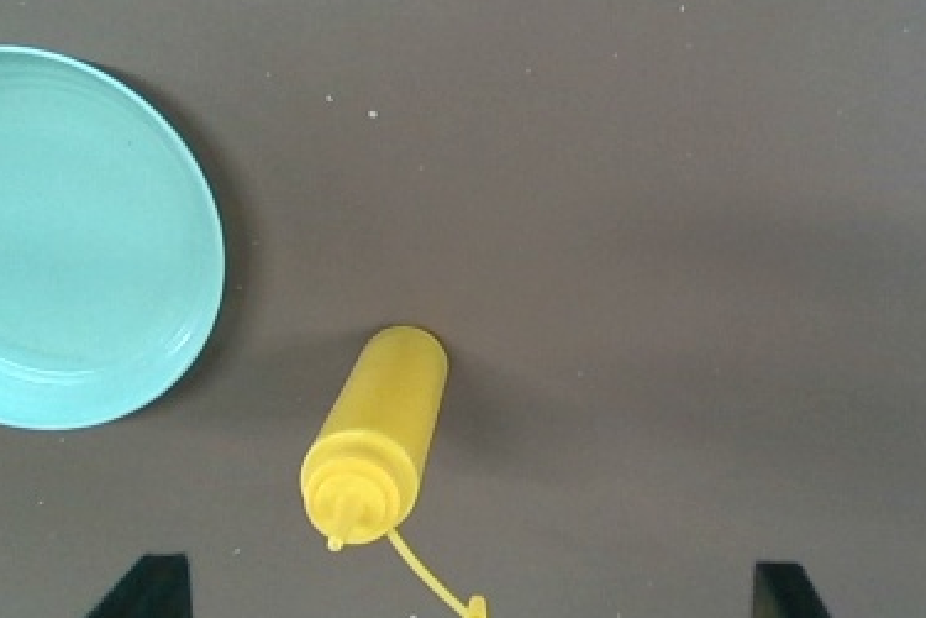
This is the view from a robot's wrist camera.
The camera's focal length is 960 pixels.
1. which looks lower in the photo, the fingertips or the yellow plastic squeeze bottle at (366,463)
The fingertips
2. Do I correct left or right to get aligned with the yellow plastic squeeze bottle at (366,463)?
Left
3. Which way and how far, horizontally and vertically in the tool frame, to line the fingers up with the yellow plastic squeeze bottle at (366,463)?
Left: 5.7 centimeters, then down: 5.3 centimeters
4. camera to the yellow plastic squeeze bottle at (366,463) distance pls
37.2 centimeters
